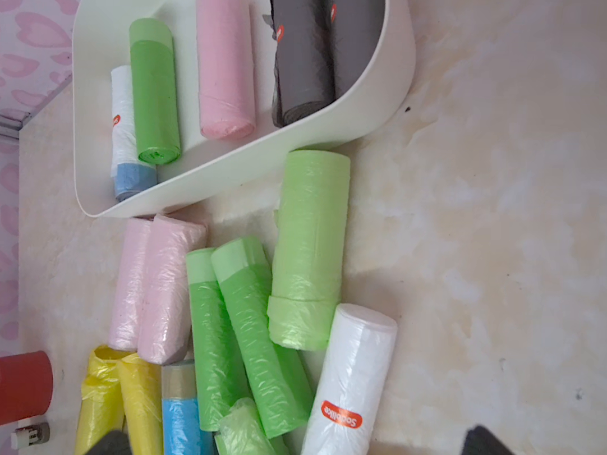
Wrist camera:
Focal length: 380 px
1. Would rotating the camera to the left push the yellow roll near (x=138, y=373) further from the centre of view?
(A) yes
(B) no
B
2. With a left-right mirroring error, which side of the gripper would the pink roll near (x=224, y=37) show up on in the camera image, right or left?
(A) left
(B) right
B
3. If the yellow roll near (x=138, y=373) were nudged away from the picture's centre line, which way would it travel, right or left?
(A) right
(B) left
B
